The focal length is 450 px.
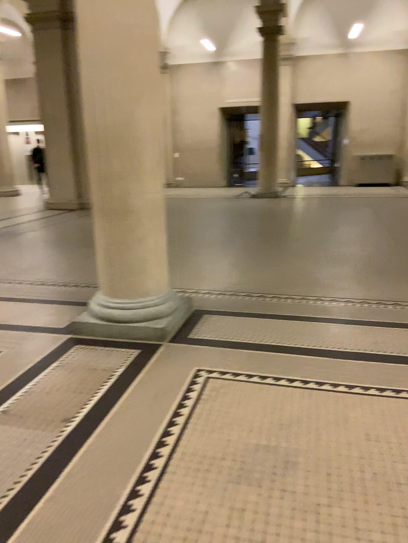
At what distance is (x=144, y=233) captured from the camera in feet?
10.4

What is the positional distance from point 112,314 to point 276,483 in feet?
5.91

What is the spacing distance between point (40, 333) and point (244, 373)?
1612 mm

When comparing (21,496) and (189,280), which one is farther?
(189,280)

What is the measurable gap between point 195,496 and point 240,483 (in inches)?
7.5

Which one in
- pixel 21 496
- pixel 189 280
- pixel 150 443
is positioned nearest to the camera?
pixel 21 496

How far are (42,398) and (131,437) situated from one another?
0.66m

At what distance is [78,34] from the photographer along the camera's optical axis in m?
2.92

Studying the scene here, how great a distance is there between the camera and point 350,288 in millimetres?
4199

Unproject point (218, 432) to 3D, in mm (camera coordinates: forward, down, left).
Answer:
(2158, 799, -75)

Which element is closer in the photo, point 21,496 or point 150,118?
point 21,496

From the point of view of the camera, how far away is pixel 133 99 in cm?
292

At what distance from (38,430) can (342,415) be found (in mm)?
1498

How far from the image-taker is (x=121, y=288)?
10.6 feet

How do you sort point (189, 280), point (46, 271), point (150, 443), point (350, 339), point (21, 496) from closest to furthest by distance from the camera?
point (21, 496) < point (150, 443) < point (350, 339) < point (189, 280) < point (46, 271)

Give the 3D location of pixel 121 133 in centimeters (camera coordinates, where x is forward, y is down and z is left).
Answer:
(300, -88, 54)

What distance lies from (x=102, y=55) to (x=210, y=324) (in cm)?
203

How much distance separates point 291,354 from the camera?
116 inches

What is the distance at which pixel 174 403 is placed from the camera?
95.1 inches

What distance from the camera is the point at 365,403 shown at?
236 centimetres

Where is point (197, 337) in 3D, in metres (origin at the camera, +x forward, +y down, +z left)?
(3.27, 0.52, 0.04)

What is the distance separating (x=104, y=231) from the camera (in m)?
3.18

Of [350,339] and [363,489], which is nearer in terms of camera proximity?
[363,489]
